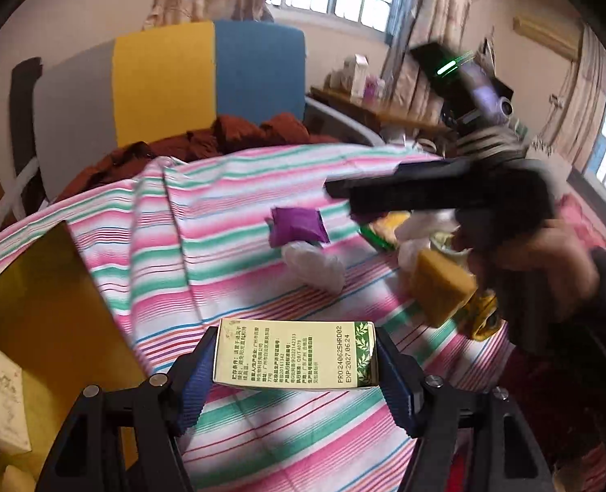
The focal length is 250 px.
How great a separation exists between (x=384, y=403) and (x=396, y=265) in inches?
6.92

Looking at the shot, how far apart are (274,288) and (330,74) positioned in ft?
4.60

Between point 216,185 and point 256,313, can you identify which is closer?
point 256,313

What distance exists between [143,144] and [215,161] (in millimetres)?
295

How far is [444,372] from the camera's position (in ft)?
0.65

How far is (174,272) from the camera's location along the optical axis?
0.767ft

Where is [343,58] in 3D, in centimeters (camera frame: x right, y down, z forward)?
(24.2, -109.3, 113.6)

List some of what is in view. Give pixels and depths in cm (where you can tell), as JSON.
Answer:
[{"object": "pale green printed box", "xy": [297, 354], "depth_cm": 9.6}, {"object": "yellow storage box", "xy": [45, 303]}, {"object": "yellow sponge block", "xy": [439, 287], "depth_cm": 22.4}, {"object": "striped cloth", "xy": [236, 230], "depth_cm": 29.8}, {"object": "wooden desk", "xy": [366, 109], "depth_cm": 89.9}]

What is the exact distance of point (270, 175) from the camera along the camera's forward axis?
407 mm

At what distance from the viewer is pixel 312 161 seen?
1.532 feet

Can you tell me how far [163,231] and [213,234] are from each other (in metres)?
0.07

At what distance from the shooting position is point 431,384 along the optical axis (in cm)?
6.4

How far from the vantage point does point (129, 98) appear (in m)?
0.60

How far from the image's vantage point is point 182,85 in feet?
2.21

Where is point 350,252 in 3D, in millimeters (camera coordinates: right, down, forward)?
(59, 8, 305)

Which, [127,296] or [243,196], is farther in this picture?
[243,196]

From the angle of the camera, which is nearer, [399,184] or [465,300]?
[399,184]

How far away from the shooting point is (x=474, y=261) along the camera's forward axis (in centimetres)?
14.2
